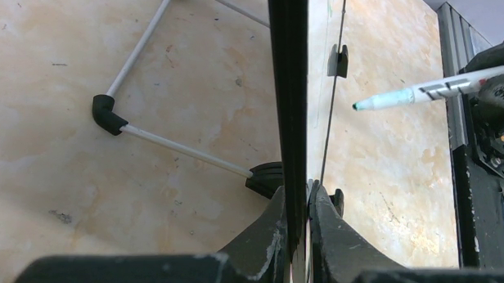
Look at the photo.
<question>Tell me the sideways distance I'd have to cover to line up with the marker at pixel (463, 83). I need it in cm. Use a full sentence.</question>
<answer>The sideways correction needed to align the end effector with the marker at pixel (463, 83) is 8.1 centimetres right.</answer>
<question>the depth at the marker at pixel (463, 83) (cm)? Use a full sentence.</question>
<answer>The marker at pixel (463, 83) has a depth from the camera of 17.5 centimetres.</answer>
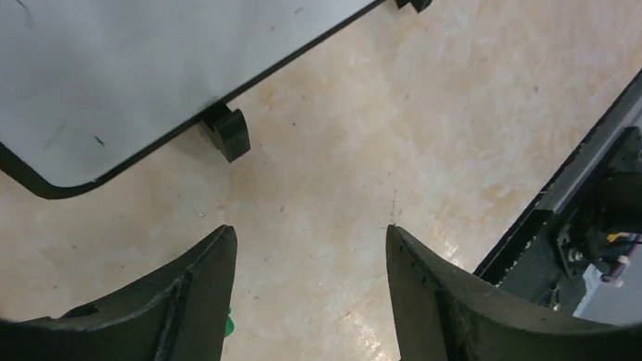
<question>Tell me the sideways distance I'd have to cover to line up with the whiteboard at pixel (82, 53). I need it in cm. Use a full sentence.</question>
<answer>The sideways correction needed to align the end effector with the whiteboard at pixel (82, 53) is 6.1 centimetres left.</answer>
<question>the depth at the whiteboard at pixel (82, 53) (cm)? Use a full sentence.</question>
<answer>The whiteboard at pixel (82, 53) has a depth from the camera of 10.5 centimetres.</answer>
